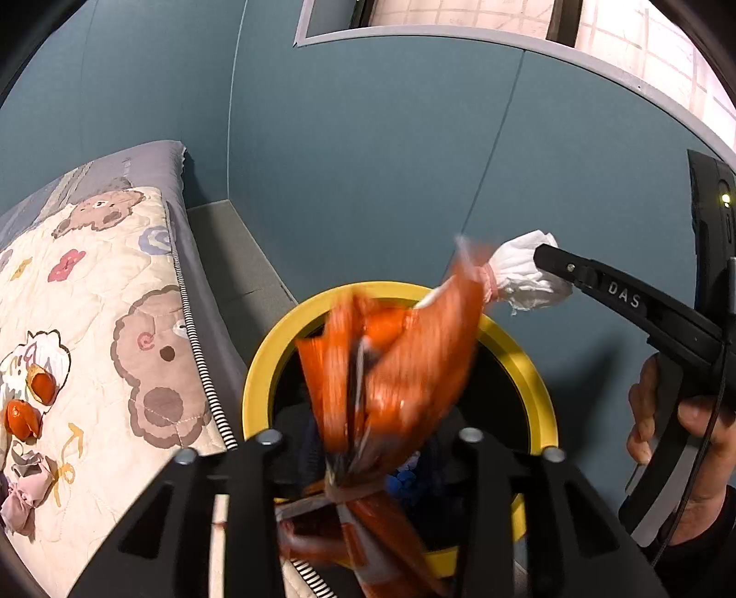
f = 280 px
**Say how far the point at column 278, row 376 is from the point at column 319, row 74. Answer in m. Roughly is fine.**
0.69 metres

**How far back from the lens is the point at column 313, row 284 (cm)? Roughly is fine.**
85 centimetres

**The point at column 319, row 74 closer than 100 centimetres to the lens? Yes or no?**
yes

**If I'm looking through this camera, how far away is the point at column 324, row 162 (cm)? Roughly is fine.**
60 centimetres

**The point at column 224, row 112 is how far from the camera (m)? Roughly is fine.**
1.08 metres

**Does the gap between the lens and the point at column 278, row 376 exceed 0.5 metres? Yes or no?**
no

